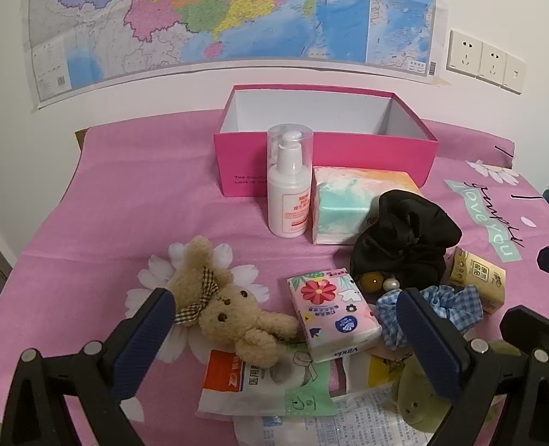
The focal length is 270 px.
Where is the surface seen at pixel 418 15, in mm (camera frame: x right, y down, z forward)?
(257, -377, 316)

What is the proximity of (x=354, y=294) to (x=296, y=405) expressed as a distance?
96mm

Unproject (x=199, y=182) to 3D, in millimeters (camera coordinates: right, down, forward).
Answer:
(-110, -59, 374)

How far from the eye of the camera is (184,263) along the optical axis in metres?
0.216

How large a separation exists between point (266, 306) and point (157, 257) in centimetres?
13.0

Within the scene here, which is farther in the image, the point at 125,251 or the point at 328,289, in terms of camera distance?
the point at 125,251

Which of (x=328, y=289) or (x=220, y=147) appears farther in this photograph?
(x=220, y=147)

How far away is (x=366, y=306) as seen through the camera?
18.6 centimetres

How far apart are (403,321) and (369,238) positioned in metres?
0.139

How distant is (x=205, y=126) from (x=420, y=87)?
42.5 centimetres

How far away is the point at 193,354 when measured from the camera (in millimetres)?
189

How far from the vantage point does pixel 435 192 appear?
1.150 ft

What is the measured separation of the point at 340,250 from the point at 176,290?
0.165 meters

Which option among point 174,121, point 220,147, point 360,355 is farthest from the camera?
point 174,121

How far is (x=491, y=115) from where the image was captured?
0.420m

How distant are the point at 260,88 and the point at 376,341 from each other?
1.298ft

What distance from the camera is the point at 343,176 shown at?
276 mm

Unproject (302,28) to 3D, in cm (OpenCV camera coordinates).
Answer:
(4.5, -33.1, 36.0)

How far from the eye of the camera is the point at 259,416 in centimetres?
14.4

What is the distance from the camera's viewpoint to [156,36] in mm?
360

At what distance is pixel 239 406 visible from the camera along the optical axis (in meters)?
0.149

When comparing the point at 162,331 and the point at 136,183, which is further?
the point at 136,183

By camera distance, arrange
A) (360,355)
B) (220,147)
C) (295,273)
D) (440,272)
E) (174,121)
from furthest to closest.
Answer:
1. (174,121)
2. (220,147)
3. (295,273)
4. (440,272)
5. (360,355)
